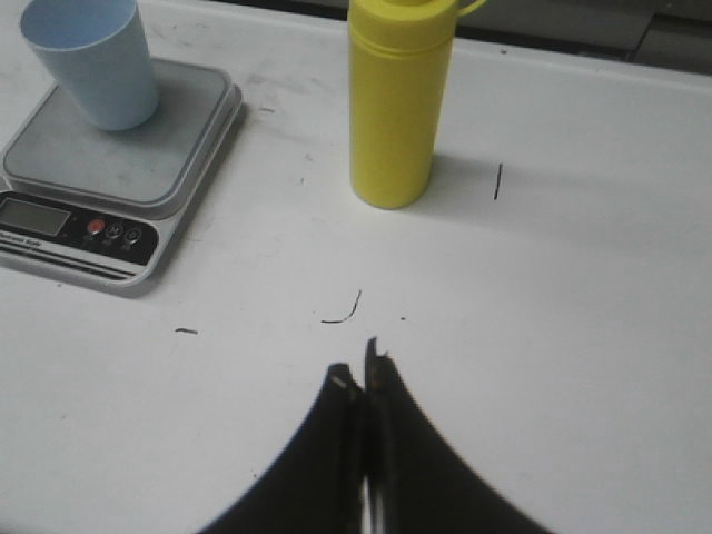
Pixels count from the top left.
Judging from the image, how far is point <111, 316> from point <319, 220>? (Unit: inches) Number only.
6.4
Depth ordering question: point <111, 316> in front of point <491, 478> relative to the camera?
no
Next: point <645, 419> or point <319, 220>, which is closer to the camera?
point <645, 419>
How much further away from here is point <581, 455> than point <363, 412>? (Unit: inches) Number only.
9.4
Work out how far point <347, 223> is from the camera's viewpoint. (Unit: inches) Number only.
16.7
